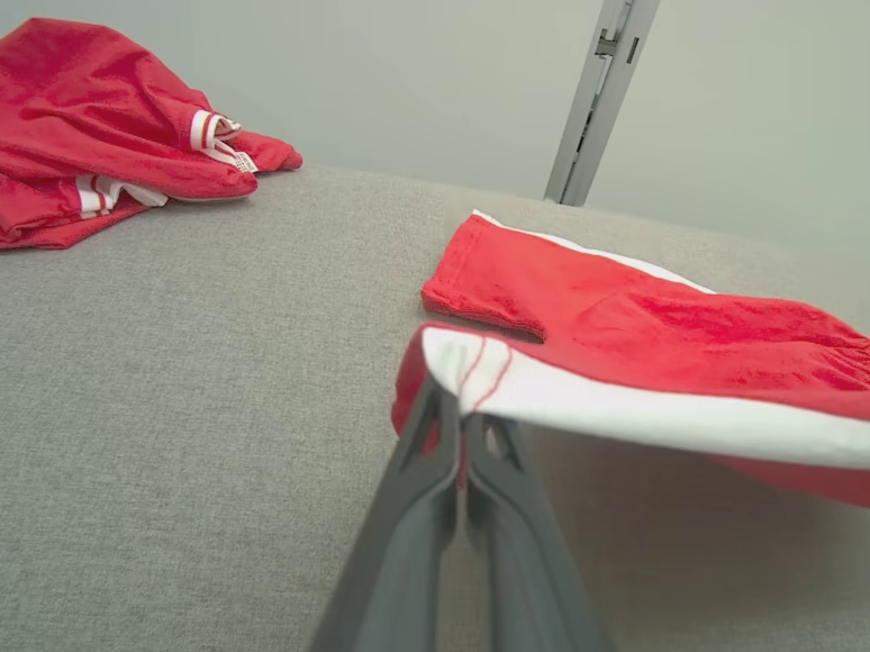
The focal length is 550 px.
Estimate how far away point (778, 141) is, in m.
0.876
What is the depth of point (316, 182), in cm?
48.7
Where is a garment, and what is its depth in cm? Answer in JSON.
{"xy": [88, 137], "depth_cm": 35.9}
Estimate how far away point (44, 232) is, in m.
0.338
